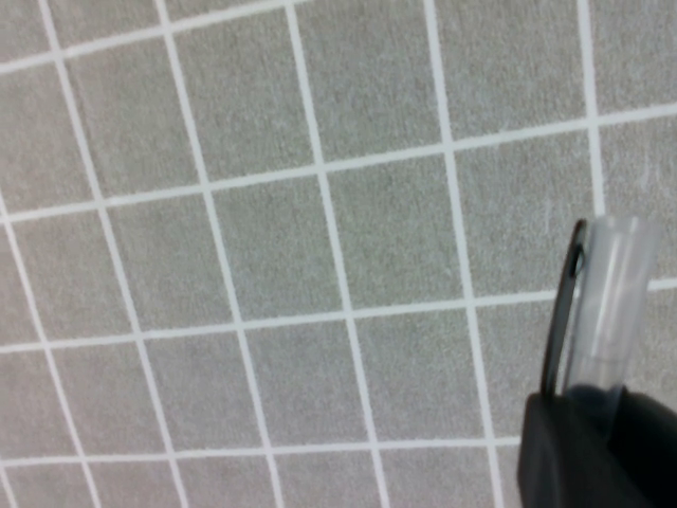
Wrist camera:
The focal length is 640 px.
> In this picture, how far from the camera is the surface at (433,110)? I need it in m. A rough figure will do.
around 0.18 m
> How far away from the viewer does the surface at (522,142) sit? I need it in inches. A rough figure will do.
around 7 in
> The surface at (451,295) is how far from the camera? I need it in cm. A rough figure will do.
around 20 cm
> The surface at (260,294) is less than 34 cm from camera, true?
yes
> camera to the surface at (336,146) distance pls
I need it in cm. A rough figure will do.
around 19 cm
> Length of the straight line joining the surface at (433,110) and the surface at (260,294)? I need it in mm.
around 81 mm
